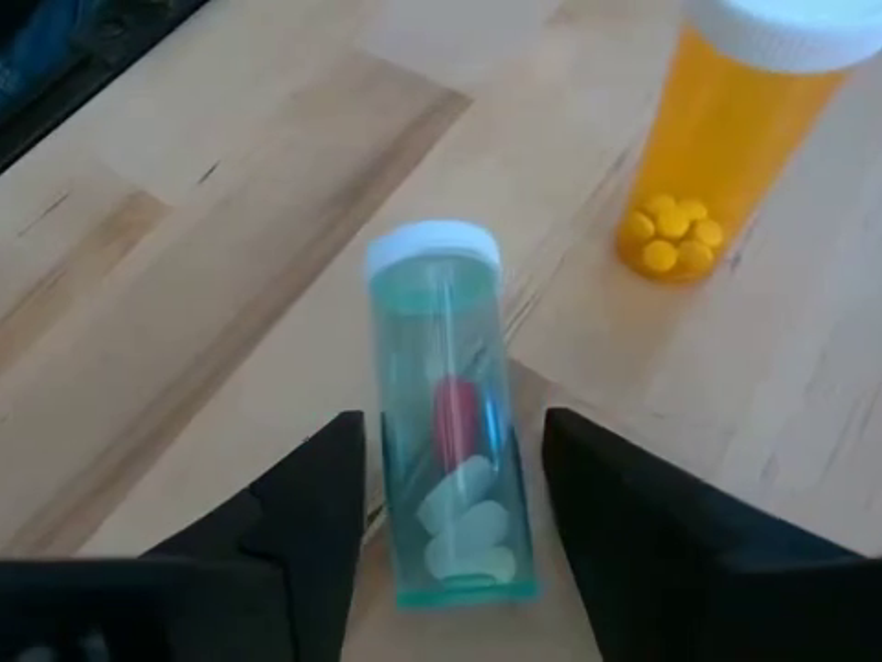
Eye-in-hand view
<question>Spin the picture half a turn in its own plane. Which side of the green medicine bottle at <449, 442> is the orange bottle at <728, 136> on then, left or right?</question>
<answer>left</answer>
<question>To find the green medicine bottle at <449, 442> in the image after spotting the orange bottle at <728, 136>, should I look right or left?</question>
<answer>left</answer>
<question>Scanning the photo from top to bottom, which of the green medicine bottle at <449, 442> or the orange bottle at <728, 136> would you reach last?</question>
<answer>the green medicine bottle</answer>
